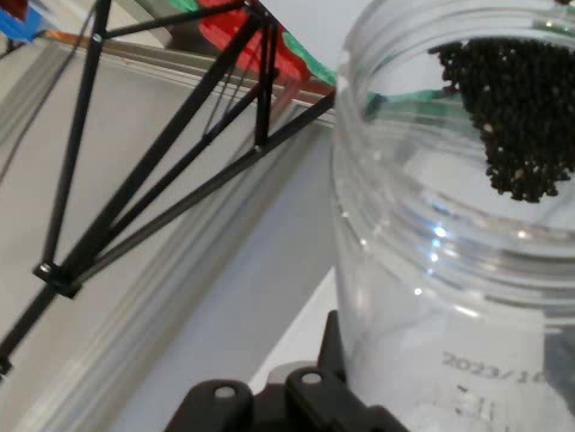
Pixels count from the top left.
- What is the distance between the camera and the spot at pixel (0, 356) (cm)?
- 81.7 centimeters
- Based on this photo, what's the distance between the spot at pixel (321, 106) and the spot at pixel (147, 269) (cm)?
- 50.3 centimeters
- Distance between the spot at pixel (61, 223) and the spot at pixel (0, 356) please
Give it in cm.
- 16.3 centimeters
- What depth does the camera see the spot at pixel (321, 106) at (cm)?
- 83.9 centimeters
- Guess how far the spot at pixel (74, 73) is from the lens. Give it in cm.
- 207.4 centimeters
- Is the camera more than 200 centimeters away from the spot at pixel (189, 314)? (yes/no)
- no
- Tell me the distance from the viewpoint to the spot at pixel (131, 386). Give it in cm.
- 110.9 centimeters
